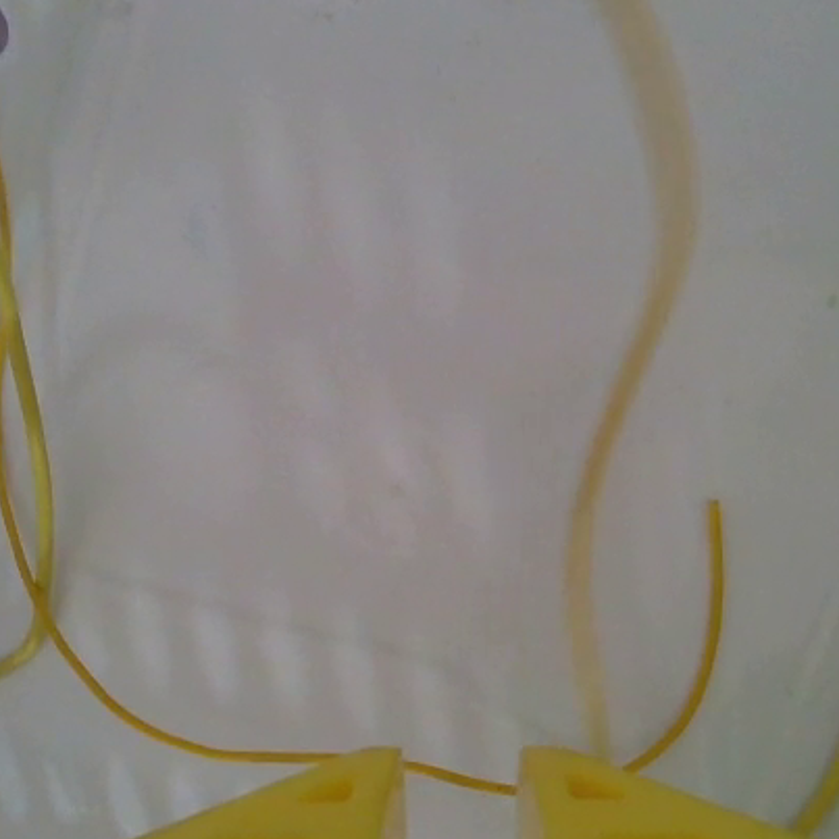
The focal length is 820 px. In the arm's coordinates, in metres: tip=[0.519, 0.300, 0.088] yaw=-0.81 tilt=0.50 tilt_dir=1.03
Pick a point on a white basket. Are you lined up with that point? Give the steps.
White basket: at (334, 217)
Spot straight below the gripper: (506, 674)
Gap right in the image ≈ -0.032 m
Gap up in the image ≈ 0.088 m
Image right, in the arm's axes = (cos(yaw), sin(yaw)) = (cos(-0.81), sin(-0.81)) = (0.689, -0.724)
Image up, in the arm's axes = (-sin(yaw), cos(yaw)) = (0.724, 0.689)
Move = gap right × image right + gap up × image up = -0.032 × (0.689, -0.724) + 0.088 × (0.724, 0.689) = (0.042, 0.084) m
New position = tip + move = (0.519, 0.300) + (0.042, 0.084) = (0.561, 0.384) m
Distance to move = √(0.042² + 0.084²) = 0.094 m
Lined up (within 0.02 m)? 0.094 ≥ 0.02, so no
